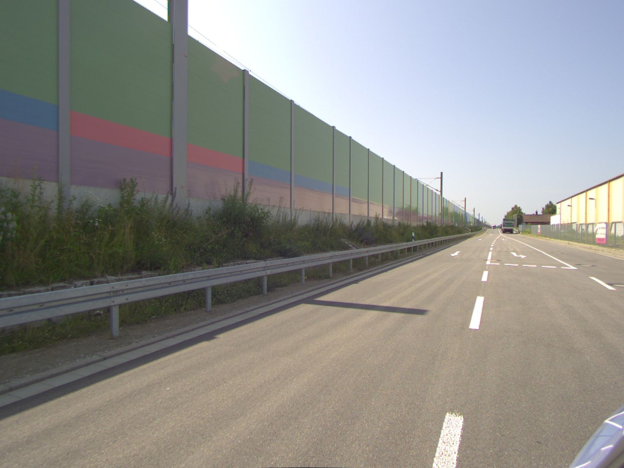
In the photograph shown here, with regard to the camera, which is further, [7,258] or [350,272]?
[350,272]

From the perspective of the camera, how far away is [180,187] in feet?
35.3

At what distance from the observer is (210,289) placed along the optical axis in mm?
8058

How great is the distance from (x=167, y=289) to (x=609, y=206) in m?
69.2

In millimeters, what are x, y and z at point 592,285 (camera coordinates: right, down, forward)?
(7365, 1297, 10297)

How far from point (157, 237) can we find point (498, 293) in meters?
7.85

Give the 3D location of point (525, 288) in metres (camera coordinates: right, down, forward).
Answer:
(5.25, 1.28, 9.60)

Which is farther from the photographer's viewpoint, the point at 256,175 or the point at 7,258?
the point at 256,175

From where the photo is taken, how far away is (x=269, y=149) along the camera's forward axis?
15.1 m

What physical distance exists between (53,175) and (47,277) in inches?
94.2

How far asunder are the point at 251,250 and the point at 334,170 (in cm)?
1070

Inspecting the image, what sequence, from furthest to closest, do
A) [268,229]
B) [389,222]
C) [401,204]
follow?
[401,204]
[389,222]
[268,229]

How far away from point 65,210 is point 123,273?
162 centimetres

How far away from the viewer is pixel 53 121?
7684 mm

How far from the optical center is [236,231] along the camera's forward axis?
1133 centimetres

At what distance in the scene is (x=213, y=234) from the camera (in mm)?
10565

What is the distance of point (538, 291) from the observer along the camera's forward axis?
9198 mm

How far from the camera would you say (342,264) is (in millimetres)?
15856

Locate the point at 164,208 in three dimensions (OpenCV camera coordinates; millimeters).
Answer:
(-3575, -590, 9332)

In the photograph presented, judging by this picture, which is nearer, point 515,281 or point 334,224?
point 515,281

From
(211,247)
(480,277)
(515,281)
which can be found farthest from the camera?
(480,277)

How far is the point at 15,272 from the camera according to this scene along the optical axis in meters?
6.03

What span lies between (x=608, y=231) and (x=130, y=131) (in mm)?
38908
